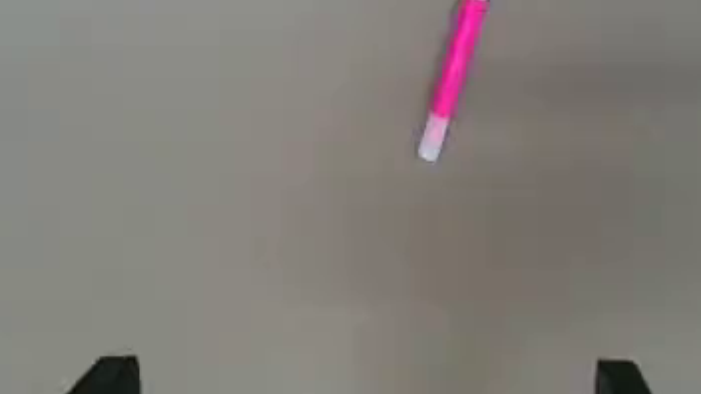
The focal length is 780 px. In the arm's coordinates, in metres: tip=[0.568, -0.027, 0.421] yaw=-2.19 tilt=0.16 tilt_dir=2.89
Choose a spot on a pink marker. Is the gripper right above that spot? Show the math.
Pink marker: pixel (455, 70)
Going straight down, the gripper lands at: (376, 31)
Error right in the image: about 0.056 m
Error up in the image: about -0.029 m
Image right, in the arm's axes = (cos(yaw), sin(yaw)) = (cos(-2.19), sin(-2.19)) = (-0.580, -0.814)
Image up, in the arm's axes = (-sin(yaw), cos(yaw)) = (0.814, -0.580)
Move = error right * image right + error up * image up = 0.056 * (-0.580, -0.814) + (-0.029) * (0.814, -0.580) = (-0.056, -0.029) m
Goal = tip + move = (0.568, -0.027) + (-0.056, -0.029) = (0.512, -0.056) m
Length of the move = sqrt((-0.056)^2 + (-0.029)^2) = 0.063 m
Lined up (within 0.02 m)? 0.063 >= 0.02, so no
